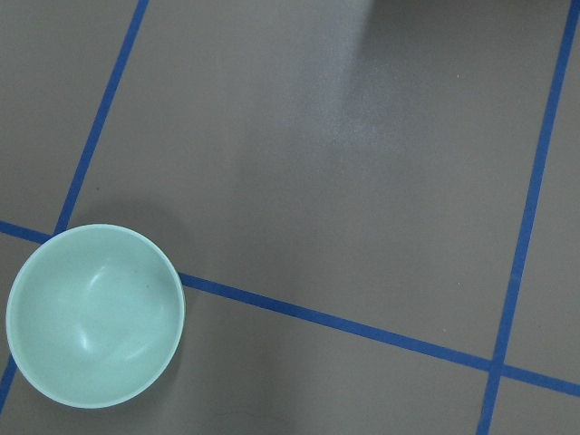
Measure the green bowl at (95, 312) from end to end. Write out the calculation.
Physical size: about 13.3 cm
Edges: (29, 381), (160, 250)
Size in pixels = sqrt((160 - 29)^2 + (381 - 250)^2) = 185 px
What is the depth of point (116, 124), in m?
0.39
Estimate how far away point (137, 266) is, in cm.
35.6
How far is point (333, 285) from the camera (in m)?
0.37
